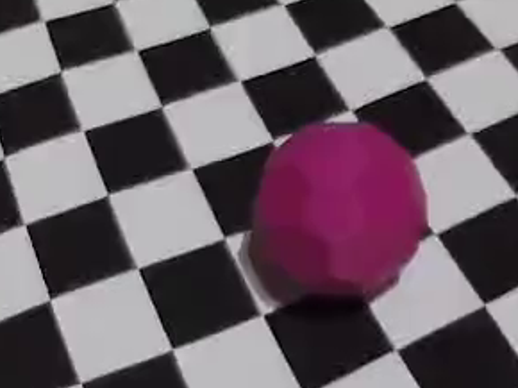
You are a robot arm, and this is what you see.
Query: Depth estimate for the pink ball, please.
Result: Estimated at 176mm.
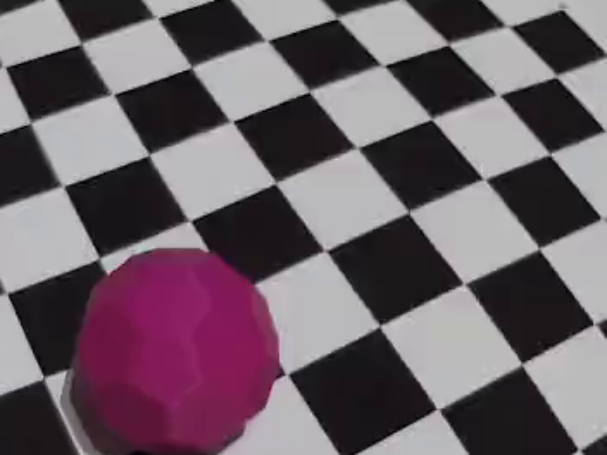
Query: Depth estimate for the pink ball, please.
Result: Estimated at 141mm.
